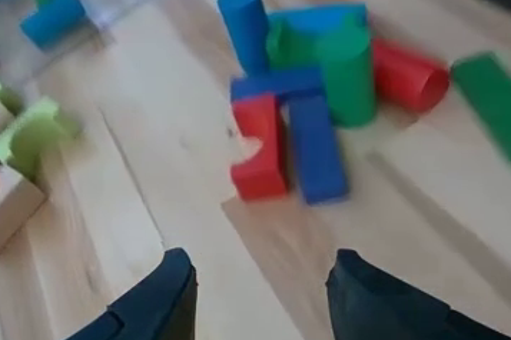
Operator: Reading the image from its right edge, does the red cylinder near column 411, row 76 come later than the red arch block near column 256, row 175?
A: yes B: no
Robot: B
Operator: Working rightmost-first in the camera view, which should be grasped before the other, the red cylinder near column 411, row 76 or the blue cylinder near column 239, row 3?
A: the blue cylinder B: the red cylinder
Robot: B
